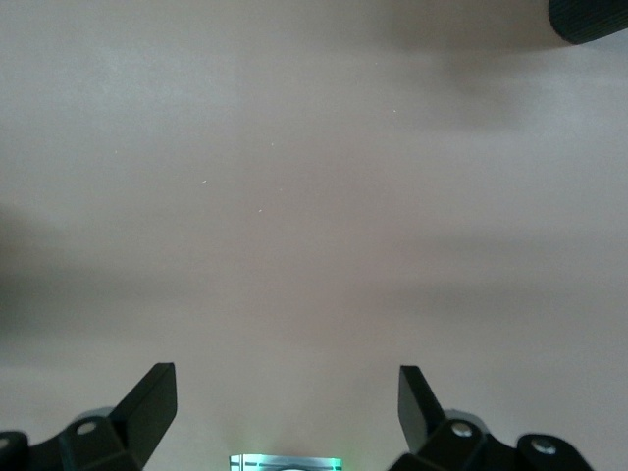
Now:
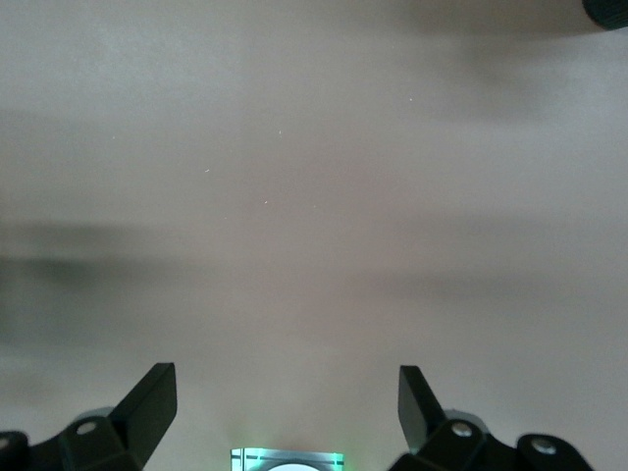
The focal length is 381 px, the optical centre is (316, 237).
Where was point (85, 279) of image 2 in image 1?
[88, 288]
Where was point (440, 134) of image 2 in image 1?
[423, 143]
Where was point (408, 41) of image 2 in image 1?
[390, 58]
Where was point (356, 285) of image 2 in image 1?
[349, 289]
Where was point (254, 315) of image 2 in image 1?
[251, 320]
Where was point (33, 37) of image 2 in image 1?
[42, 61]
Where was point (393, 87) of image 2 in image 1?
[378, 100]
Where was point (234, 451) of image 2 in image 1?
[232, 458]
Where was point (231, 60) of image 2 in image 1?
[225, 78]
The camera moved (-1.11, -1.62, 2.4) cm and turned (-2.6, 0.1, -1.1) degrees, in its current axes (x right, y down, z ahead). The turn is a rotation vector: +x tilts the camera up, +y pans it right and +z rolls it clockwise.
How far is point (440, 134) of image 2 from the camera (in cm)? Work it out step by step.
Match in image 1: (423, 143)
Lens distortion: small
Corrected for the turn = (423, 143) rotated by (2.6, -0.1, 1.1) degrees = (426, 127)
Parallax in x = 426 - 440 = -14 px
Pixels from centre = 426 - 316 = 110 px
Depth = (focal length * move right - pixels from centre * move ahead) / parallax = (381 * (-1.11) - 110 * 2.4) / (-14) = (-422.91 - 264) / (-14) = -686.91 / (-14) = 49.1 cm
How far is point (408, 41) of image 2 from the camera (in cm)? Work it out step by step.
Match in image 1: (390, 58)
Lens distortion: small
Corrected for the turn = (390, 58) rotated by (2.6, -0.1, 1.1) degrees = (395, 38)
Parallax in x = 395 - 408 = -13 px
Pixels from centre = 395 - 316 = 79 px
Depth = (focal length * move right - pixels from centre * move ahead) / parallax = (381 * (-1.11) - 79 * 2.4) / (-13) = (-422.91 - 189.6) / (-13) = -612.51 / (-13) = 47.1 cm
